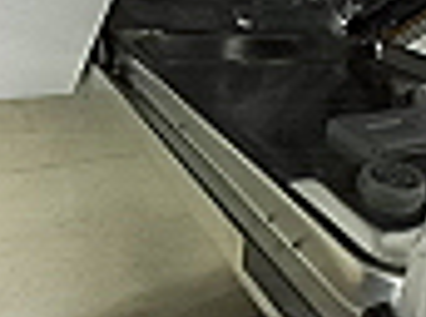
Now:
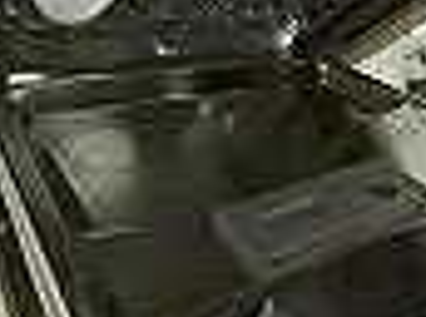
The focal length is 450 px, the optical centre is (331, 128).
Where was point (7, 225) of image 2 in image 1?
[167, 125]
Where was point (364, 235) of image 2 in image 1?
out of view
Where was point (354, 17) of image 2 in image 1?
[405, 3]
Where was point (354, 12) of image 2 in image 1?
out of view
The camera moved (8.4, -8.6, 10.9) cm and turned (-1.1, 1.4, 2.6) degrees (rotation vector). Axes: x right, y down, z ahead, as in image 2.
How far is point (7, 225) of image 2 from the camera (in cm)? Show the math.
In image 1: (167, 125)
Lens distortion: small
Corrected for the turn = (167, 125) rotated by (1.1, -1.4, -2.6) degrees = (154, 124)
Parallax in x = 154 − 7 = 147 px
Pixels from centre = 154 − 331 = -177 px
Depth = (focal length × move right − pixels from centre × move ahead) / parallax = (450 × 8.4 − (-177) × 10.9) / 147 = (3780 − (-1929.3)) / 147 = 5709.3 / 147 = 38.8 cm
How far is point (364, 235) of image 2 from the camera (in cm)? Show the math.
In image 1: out of view, so can't triangulate
Depth ≈ 36.8 cm
